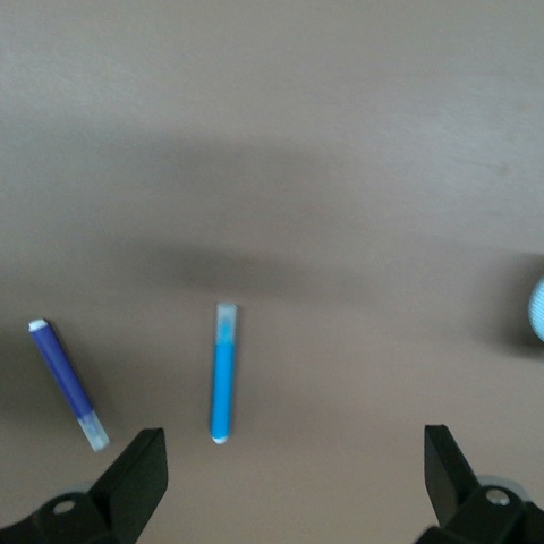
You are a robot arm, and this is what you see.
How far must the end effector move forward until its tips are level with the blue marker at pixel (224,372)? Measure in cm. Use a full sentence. The approach depth from the fingertips to the blue marker at pixel (224,372) is about 21.3 cm.
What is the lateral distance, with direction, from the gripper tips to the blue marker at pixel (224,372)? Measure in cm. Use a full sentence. The side-to-side move that centers the gripper on the blue marker at pixel (224,372) is 7.4 cm left.
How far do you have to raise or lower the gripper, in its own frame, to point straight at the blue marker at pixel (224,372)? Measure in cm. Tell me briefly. The gripper should go 5.1 cm down.
